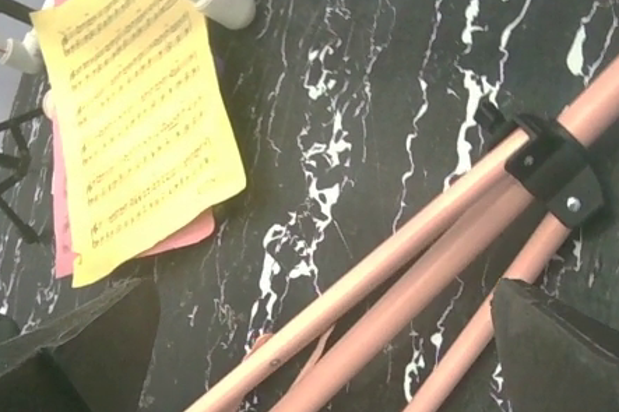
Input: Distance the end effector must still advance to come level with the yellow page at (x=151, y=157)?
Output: 10.9 in
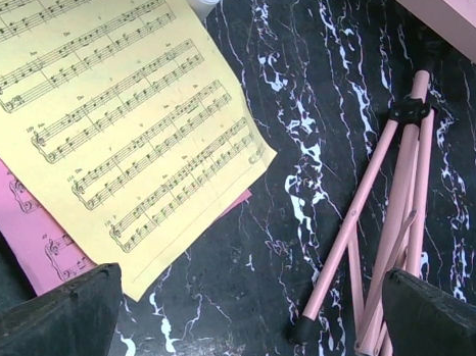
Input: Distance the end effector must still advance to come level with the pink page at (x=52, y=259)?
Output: 3.5 in
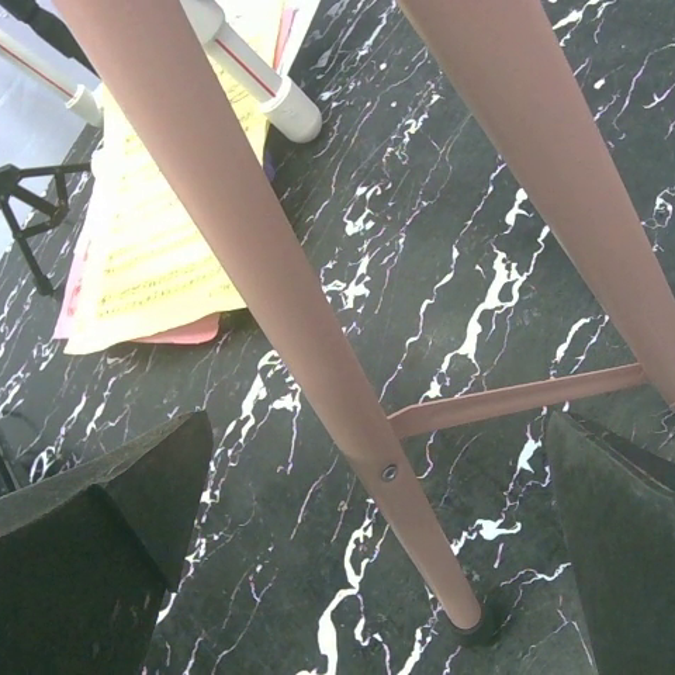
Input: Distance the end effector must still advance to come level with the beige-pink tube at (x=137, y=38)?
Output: 0.3 in
